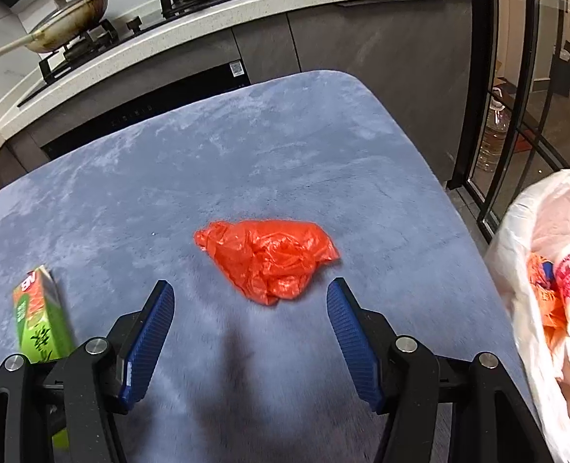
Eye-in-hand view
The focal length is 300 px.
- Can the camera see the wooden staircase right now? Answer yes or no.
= No
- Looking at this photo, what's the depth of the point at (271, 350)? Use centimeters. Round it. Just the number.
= 16
